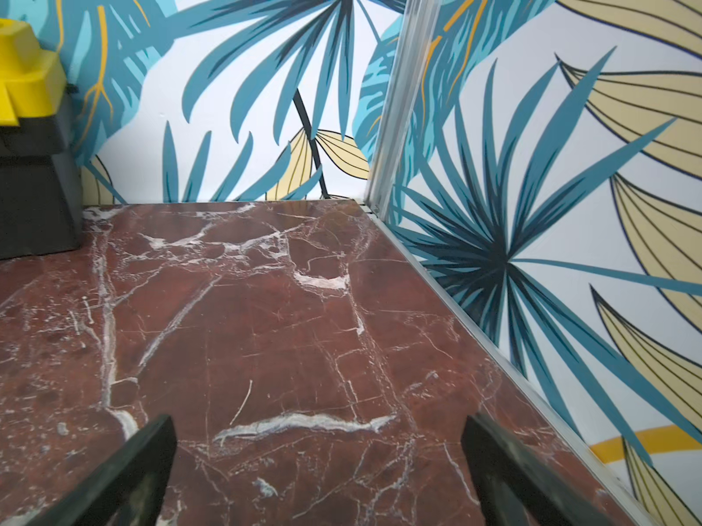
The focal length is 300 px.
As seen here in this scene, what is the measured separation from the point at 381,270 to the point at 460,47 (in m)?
0.287

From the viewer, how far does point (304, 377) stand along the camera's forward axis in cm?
24.0

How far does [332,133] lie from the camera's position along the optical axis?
49.0 cm

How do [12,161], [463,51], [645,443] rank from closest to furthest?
[12,161] → [645,443] → [463,51]

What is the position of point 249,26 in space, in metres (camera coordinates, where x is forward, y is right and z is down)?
(0.368, -0.132, -0.286)

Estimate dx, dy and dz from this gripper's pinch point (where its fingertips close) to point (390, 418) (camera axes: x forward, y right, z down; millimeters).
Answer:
(136, 39, 61)

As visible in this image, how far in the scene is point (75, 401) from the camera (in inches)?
7.21

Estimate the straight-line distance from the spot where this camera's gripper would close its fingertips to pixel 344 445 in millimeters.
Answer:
133

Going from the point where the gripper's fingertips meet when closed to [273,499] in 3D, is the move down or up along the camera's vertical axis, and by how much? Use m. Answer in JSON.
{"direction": "down", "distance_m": 0.083}

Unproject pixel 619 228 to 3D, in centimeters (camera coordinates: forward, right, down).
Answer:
(27.2, 22.1, -2.7)

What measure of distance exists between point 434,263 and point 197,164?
38.9 cm

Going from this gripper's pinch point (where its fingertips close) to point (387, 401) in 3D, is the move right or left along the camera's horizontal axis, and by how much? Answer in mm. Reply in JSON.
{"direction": "right", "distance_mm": 37}

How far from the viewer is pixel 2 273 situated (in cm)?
24.5

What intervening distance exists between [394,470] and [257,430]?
9.6 cm

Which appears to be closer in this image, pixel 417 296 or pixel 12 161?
pixel 12 161

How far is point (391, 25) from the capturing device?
43.9cm

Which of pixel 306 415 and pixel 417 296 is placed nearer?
pixel 306 415

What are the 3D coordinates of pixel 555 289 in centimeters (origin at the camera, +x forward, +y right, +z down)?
(32.2, 20.3, 2.4)

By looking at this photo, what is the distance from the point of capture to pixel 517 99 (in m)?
0.336

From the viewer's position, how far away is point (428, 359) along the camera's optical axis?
28.5 centimetres

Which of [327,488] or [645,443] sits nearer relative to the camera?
[327,488]

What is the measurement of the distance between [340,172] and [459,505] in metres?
0.455

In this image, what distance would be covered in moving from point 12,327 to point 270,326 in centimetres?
20.7

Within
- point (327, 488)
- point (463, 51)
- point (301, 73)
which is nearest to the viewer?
point (327, 488)

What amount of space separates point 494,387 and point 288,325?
0.625 feet

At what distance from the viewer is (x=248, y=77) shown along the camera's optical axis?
39.6cm

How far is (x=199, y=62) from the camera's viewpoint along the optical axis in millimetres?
363
